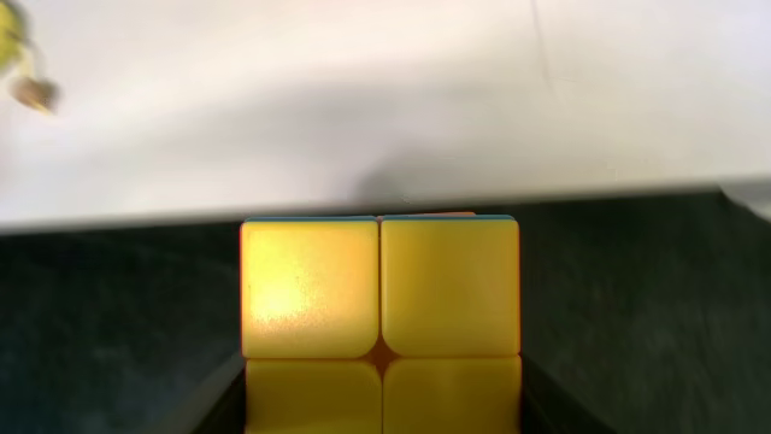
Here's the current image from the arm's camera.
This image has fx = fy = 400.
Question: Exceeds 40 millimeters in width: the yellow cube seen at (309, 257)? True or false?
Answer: false

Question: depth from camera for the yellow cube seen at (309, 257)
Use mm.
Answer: 70

